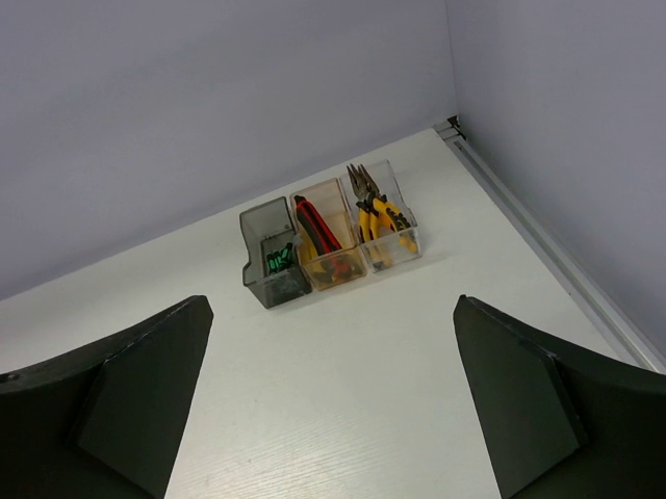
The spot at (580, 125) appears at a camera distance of 42.0 cm.
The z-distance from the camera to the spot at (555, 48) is 41.5 cm.
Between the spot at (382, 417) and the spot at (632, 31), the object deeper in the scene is the spot at (382, 417).
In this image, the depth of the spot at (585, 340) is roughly 41.8 cm.
